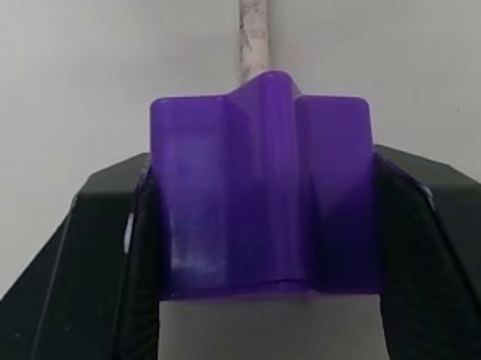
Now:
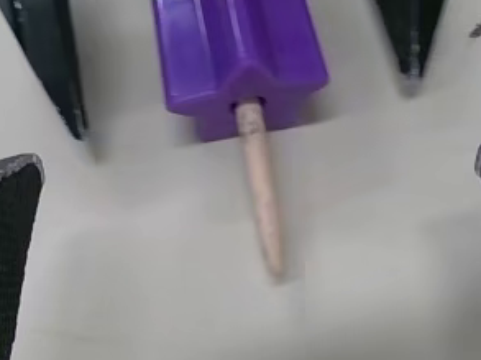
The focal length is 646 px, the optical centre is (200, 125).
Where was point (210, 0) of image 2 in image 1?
moved
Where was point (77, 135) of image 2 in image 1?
moved
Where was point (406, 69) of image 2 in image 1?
moved
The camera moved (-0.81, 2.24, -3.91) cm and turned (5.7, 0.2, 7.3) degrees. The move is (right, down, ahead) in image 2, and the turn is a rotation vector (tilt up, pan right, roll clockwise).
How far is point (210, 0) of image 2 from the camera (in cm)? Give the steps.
Match in image 1: it moved, so can't triangulate
Estimated depth ~ 13.4 cm
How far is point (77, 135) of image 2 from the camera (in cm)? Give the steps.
Match in image 1: it moved, so can't triangulate
Estimated depth ~ 13.5 cm
